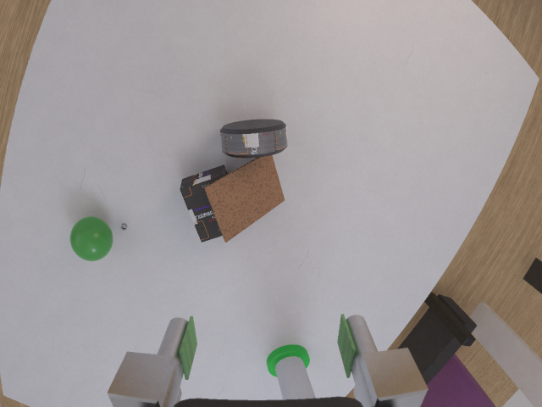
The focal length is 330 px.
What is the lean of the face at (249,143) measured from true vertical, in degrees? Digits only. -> 75
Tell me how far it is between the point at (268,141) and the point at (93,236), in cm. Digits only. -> 27
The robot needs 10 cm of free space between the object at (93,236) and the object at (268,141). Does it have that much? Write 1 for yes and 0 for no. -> 1
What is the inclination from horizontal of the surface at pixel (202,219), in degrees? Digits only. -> 0
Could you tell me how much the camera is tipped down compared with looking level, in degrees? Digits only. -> 65
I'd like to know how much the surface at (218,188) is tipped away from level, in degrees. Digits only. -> 35
